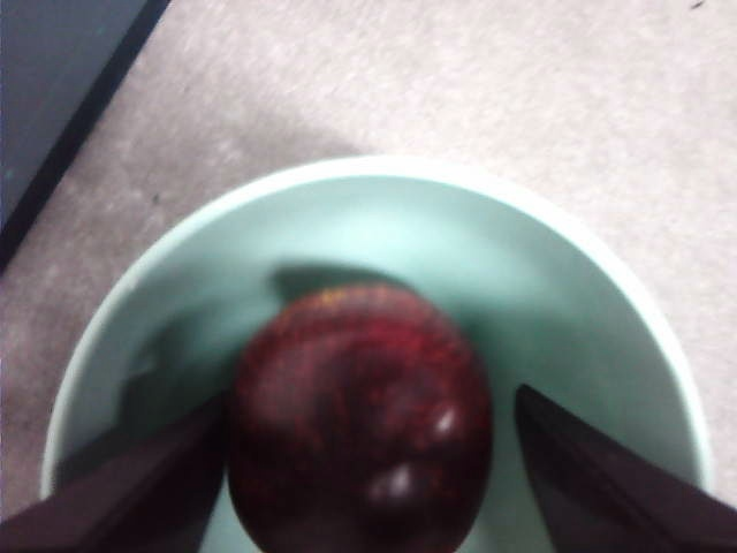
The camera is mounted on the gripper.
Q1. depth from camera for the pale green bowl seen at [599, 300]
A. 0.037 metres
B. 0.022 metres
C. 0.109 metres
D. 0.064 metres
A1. C

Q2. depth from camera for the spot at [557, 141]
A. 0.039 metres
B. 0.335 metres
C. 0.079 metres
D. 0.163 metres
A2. D

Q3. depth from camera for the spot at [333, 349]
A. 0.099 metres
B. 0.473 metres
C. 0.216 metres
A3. A

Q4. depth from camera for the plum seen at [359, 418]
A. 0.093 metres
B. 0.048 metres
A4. A

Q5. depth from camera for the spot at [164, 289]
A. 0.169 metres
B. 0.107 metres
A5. B

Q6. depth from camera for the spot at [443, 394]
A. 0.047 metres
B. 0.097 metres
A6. B

